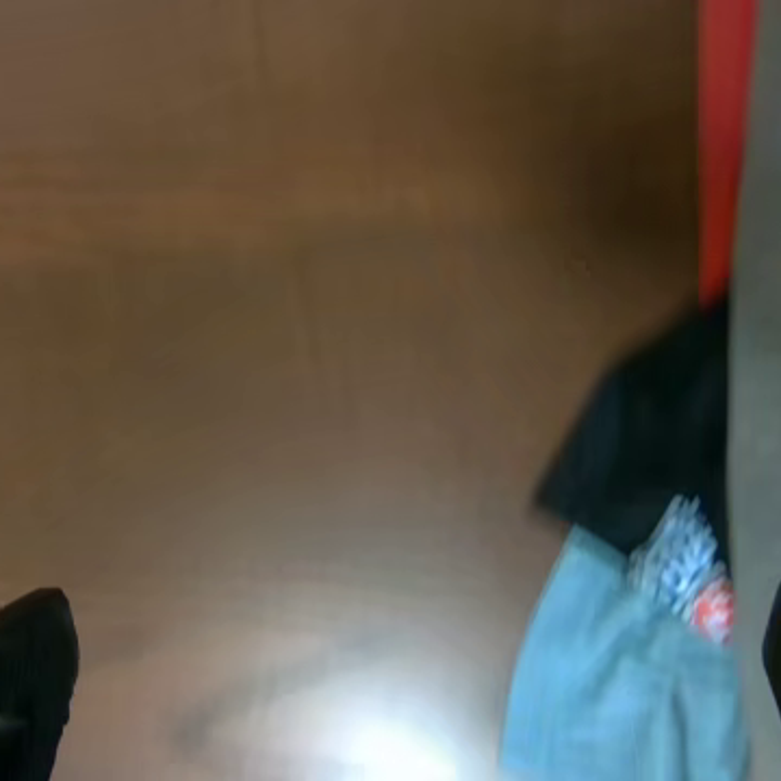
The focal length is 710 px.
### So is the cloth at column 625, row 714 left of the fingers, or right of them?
Right

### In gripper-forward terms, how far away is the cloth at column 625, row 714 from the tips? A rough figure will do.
121 millimeters

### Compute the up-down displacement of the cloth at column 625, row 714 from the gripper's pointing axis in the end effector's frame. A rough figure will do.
Down: 155 millimeters

